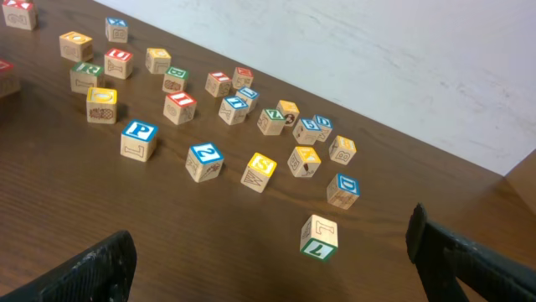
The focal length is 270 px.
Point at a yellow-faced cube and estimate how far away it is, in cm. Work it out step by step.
Location: (261, 166)
Endpoints: (250, 188), (266, 157)
Size in the image = sqrt((266 - 250)^2 + (188 - 157)^2) = 35 px
True size ≈ 4.1 cm
Depth = focal length * true size / size in the image = 270 * 4.1 / 35 = 31.6 cm
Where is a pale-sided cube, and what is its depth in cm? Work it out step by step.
Location: (205, 158)
Endpoints: (186, 166), (223, 157)
Size in the image = sqrt((223 - 186)^2 + (166 - 157)^2) = 38 px
True size ≈ 4.4 cm
Depth = focal length * true size / size in the image = 270 * 4.4 / 38 = 31.3 cm
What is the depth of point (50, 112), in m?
0.308
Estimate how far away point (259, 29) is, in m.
0.554
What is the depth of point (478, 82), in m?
0.540
